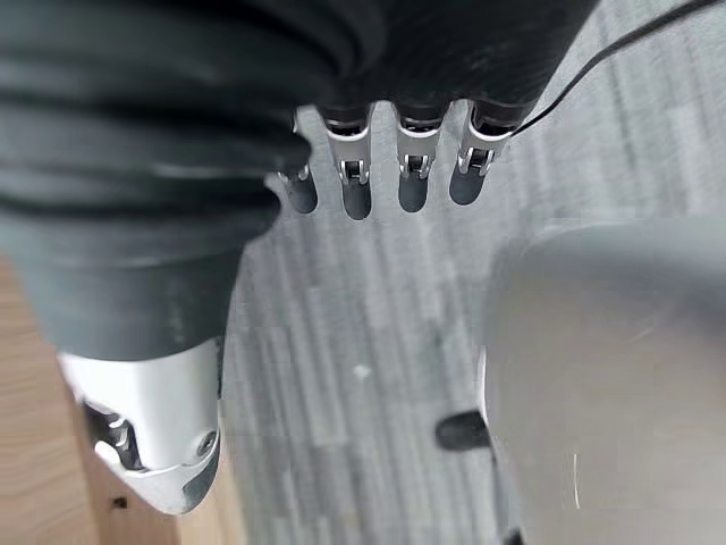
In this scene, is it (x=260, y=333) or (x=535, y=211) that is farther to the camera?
(x=260, y=333)

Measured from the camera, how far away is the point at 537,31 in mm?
63

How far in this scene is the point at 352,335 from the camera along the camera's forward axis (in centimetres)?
68.0

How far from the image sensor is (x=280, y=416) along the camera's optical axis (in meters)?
0.73

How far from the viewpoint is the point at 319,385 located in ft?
2.31

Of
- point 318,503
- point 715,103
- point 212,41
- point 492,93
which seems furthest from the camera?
point 318,503

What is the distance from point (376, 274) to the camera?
0.66 m

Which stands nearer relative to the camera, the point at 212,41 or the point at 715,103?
the point at 212,41

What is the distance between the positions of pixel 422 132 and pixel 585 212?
1.794 ft

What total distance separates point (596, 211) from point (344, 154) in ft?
1.86

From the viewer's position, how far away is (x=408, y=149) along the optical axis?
15.5 centimetres

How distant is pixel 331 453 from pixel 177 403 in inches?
27.36

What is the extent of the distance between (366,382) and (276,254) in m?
0.31

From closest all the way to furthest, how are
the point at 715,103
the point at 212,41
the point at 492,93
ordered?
the point at 212,41 → the point at 492,93 → the point at 715,103

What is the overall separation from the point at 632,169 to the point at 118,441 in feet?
2.31

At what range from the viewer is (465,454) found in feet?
2.03

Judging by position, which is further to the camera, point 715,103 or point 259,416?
point 259,416

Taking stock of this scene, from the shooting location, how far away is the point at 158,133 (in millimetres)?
46

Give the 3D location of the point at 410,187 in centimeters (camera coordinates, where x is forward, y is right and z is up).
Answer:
(18.3, 3.3, 5.3)

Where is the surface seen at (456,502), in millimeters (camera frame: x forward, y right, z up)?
(623, 194, -369)

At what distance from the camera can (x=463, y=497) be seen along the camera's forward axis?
2.033ft

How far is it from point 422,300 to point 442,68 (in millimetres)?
585

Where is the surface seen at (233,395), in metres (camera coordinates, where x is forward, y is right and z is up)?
(0.767, -0.240, -0.226)
